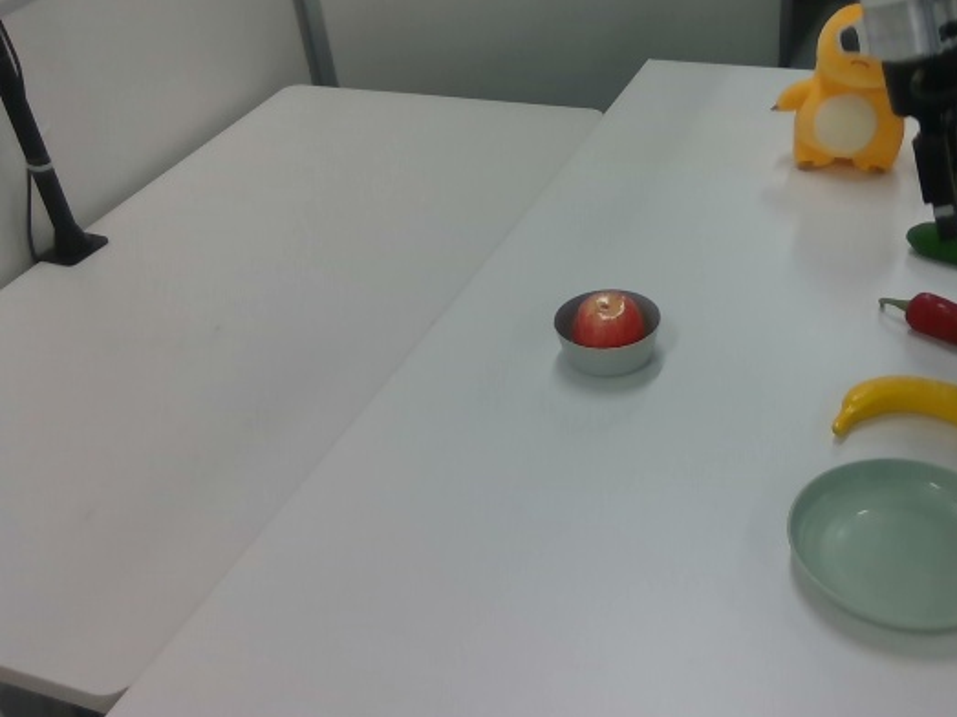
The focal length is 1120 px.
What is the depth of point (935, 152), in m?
0.97
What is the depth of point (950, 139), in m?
1.00
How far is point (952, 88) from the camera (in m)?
0.98
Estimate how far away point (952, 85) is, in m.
0.98
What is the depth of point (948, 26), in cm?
94.9
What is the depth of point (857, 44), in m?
1.02
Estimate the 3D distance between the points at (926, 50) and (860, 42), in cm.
7.5
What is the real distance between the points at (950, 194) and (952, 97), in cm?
8.5
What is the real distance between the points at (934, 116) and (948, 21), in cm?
8.2
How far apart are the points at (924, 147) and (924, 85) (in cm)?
5.5
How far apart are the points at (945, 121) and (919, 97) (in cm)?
3.6
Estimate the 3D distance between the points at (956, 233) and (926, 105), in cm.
11.9
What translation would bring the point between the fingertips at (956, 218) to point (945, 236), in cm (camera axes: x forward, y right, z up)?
-3.8, -2.3, -2.2
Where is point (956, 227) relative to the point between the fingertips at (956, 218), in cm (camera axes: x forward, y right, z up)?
-5.0, -1.7, -1.5
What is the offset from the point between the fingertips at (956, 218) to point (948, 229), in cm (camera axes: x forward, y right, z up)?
-4.8, -2.3, -1.6
